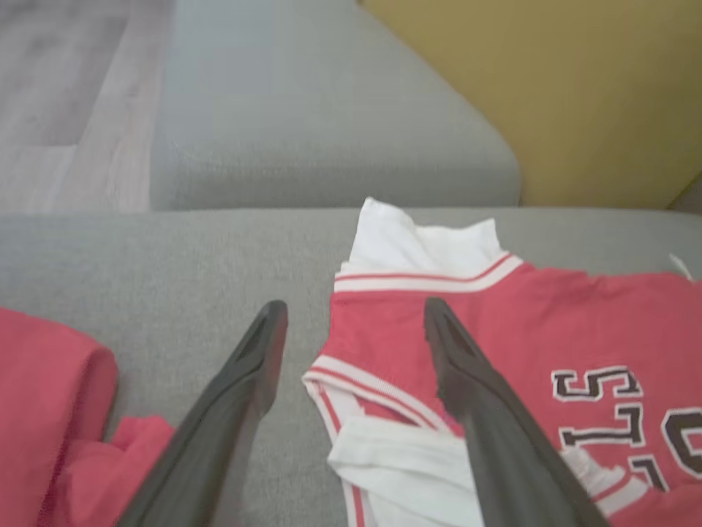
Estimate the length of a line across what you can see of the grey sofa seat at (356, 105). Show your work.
Actual size: about 51.2 cm
Edge pixels: (160, 105), (469, 105)
Size in the image = 469 - 160 = 309 px
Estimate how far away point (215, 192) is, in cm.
42.4
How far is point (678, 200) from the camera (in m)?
0.672
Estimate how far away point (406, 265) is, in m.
0.279
